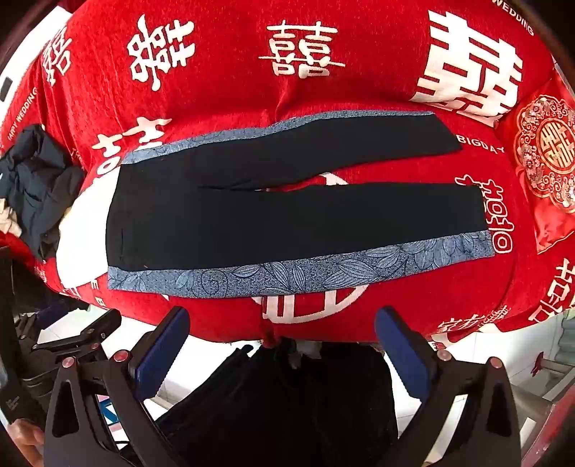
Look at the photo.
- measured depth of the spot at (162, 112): 50 cm
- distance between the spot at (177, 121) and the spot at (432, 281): 77 cm
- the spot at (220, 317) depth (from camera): 42 cm
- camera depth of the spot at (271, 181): 43 cm
